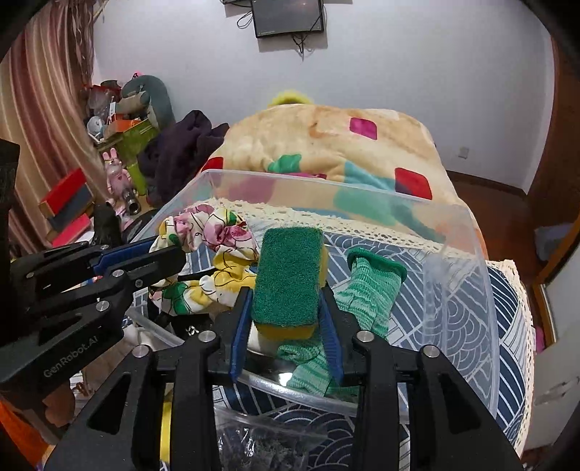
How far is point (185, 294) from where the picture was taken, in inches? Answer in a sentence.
The camera is 5.1 in from point (185, 294).
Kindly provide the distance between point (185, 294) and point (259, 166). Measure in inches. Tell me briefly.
Roughly 18.8 in.
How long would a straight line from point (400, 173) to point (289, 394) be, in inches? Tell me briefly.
About 19.7 in, straight-line.
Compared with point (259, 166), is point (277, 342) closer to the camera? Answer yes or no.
yes
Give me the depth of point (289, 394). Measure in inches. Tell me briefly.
Somewhere near 3.0 in.
